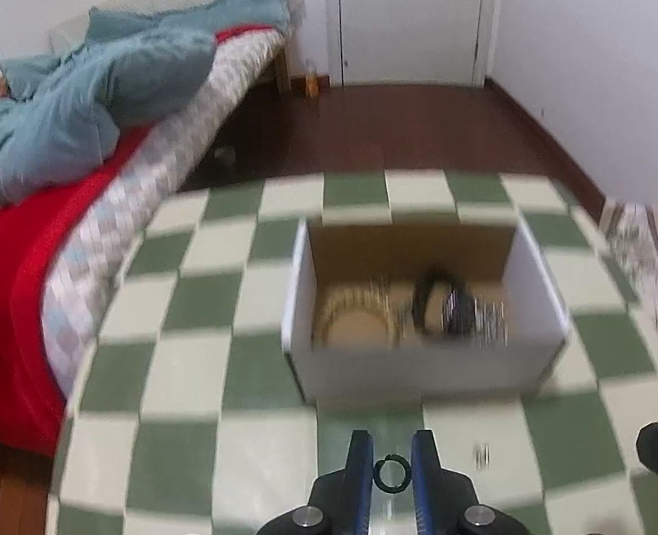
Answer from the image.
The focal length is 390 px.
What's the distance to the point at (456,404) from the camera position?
25.6 centimeters
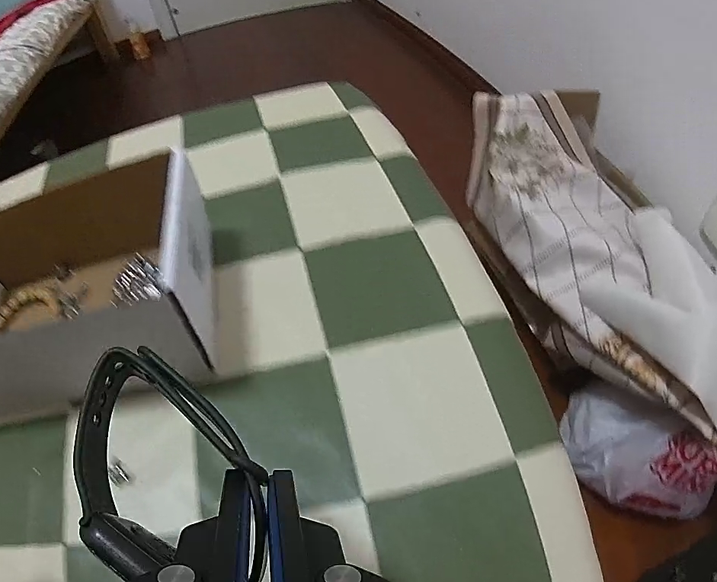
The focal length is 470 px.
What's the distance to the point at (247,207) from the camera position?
33.0 centimeters
